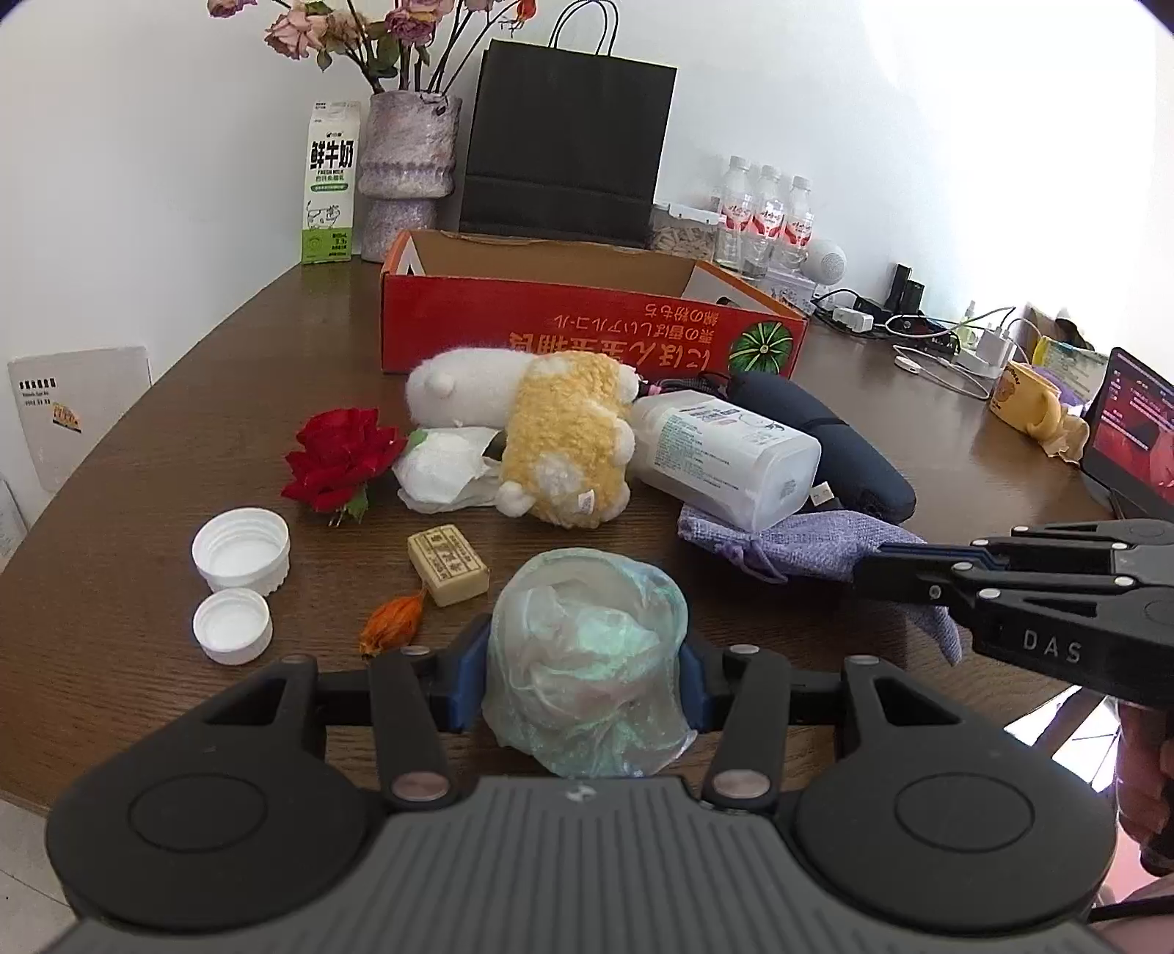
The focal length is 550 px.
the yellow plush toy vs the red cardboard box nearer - the yellow plush toy
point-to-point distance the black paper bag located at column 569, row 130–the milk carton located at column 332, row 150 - 32 centimeters
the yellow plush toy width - 6 centimeters
